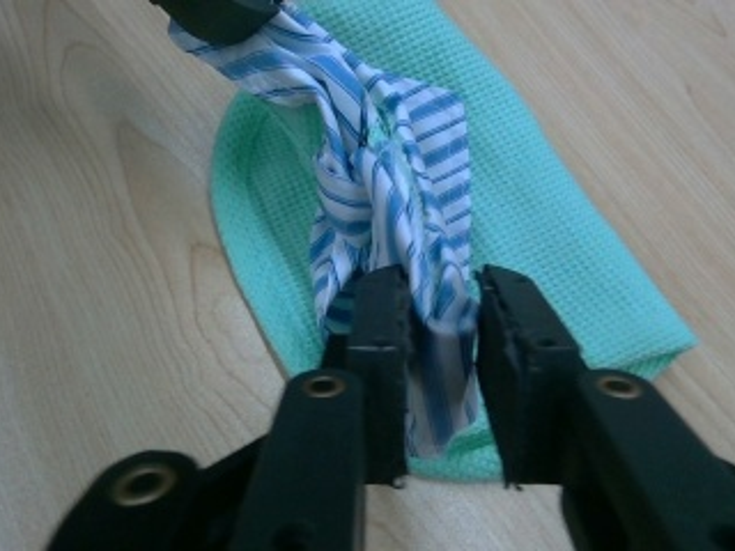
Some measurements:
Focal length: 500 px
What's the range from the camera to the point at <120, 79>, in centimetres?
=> 19.1
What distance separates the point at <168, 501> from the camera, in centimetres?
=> 5.7
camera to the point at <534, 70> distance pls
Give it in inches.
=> 8.6
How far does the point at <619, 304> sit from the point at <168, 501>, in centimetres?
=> 13.9
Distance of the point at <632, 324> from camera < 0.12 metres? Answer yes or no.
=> No
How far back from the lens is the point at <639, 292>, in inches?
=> 6.0
